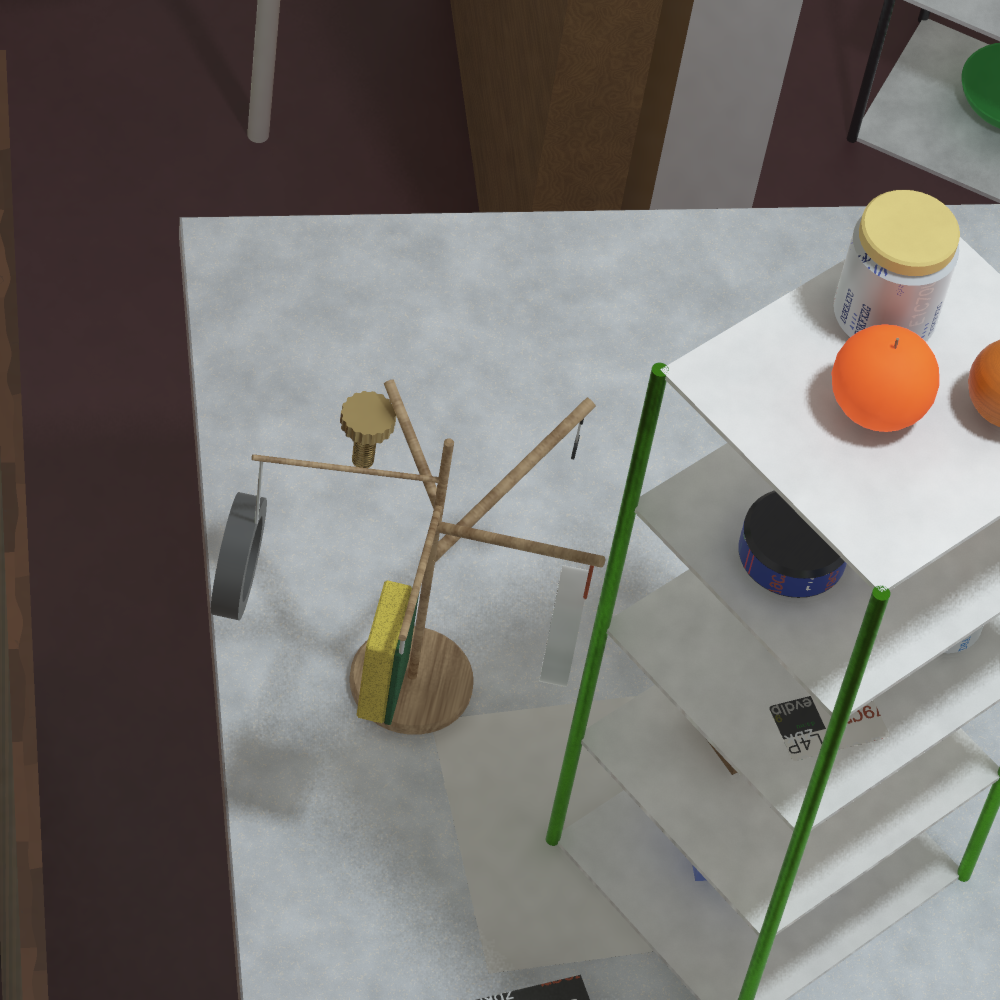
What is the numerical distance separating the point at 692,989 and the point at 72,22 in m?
2.10

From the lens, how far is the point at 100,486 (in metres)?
4.48

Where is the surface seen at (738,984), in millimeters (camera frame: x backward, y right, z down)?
(-3254, 208, 423)

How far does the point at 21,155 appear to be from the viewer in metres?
4.77

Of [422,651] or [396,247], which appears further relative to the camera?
[396,247]

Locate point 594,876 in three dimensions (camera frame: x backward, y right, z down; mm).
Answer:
(-3302, 84, 333)

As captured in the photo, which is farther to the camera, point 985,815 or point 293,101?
point 293,101

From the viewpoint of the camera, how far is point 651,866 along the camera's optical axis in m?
3.31

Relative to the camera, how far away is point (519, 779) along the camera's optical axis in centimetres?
335.9

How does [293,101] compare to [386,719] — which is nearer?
[386,719]

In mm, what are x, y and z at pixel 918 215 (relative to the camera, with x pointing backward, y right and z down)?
(-2748, 308, -210)

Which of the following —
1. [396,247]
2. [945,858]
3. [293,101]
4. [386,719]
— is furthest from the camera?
[293,101]

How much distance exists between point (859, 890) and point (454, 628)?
0.45 meters

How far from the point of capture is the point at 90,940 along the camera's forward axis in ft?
13.51

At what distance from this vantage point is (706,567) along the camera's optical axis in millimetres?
2882

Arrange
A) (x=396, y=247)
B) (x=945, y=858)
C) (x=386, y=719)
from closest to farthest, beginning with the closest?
1. (x=386, y=719)
2. (x=945, y=858)
3. (x=396, y=247)

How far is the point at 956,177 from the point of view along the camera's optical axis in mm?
4907

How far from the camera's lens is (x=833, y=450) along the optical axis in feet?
9.01

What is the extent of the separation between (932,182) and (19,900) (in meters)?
2.28

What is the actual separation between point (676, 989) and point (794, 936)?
12.0 cm

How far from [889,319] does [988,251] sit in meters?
1.05

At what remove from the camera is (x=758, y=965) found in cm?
310.8

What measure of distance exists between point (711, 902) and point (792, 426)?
682 millimetres
